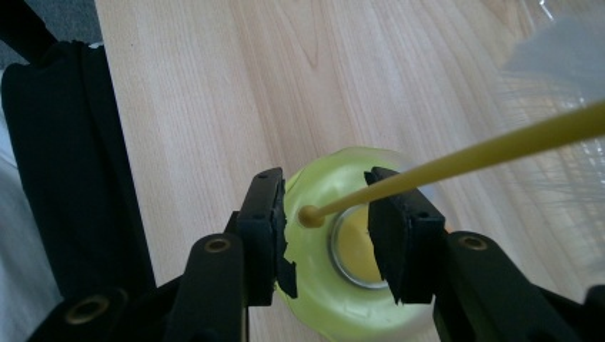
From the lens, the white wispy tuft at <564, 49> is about 20 centimeters away.
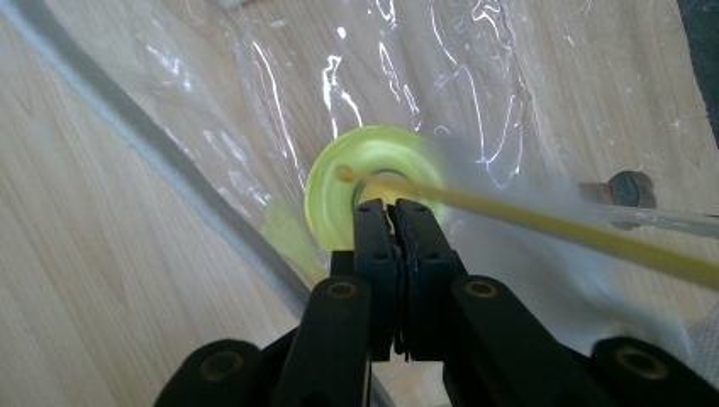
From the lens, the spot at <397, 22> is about 27 centimeters away.
